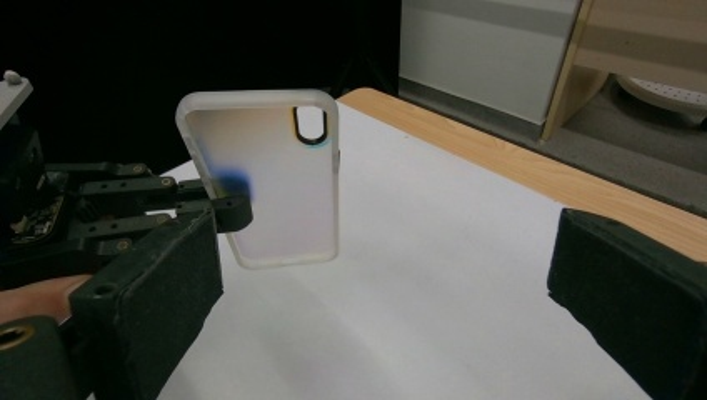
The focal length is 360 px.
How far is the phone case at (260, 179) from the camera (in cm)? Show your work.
Actual size ~ 7.5 cm
Edge pixels: (202, 179), (337, 179)
Size in the image = 337 - 202 = 135 px
Distance = focal length * actual size / size in the image = 360 * 7.5 / 135 = 20.0 cm
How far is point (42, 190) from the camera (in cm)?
19.2
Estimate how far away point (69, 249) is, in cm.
17.3
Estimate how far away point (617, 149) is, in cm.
141.2
